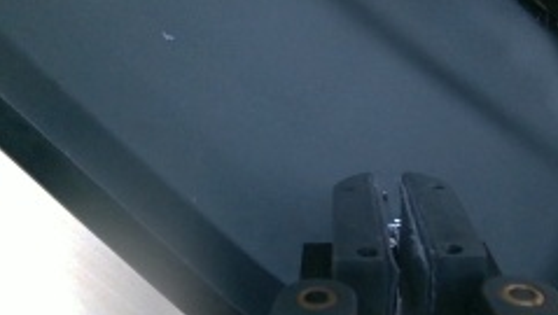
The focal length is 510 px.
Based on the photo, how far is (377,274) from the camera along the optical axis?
78mm

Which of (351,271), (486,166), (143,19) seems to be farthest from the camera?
(143,19)

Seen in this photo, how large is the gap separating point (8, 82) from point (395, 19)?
5.58 inches

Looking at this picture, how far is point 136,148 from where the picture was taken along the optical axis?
18.9 cm

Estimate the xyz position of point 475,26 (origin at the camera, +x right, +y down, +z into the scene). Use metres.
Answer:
(0.069, -0.046, 0.174)

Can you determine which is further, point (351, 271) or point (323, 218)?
point (323, 218)

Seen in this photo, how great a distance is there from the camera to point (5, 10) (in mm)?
201

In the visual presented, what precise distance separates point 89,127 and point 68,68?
0.89 inches

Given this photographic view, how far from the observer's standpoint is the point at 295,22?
0.18 m

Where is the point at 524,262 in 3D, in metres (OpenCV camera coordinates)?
(0.085, 0.036, 0.166)

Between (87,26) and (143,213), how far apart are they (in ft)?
0.23

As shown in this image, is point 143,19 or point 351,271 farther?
point 143,19

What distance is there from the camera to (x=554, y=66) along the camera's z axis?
168 mm

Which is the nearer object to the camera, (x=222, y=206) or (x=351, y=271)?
(x=351, y=271)

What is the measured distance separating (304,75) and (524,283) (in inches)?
4.88

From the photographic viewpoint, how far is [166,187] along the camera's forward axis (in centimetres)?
18.6

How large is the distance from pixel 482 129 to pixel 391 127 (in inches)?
1.26

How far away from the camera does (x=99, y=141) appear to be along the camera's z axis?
191 millimetres

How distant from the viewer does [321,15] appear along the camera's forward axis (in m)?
0.18

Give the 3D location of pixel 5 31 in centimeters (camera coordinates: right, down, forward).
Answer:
(-9.8, -4.5, 20.0)

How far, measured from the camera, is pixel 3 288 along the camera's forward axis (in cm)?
19.4

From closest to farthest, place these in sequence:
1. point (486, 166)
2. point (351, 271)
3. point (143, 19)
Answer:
point (351, 271), point (486, 166), point (143, 19)

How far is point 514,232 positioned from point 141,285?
13.3 centimetres
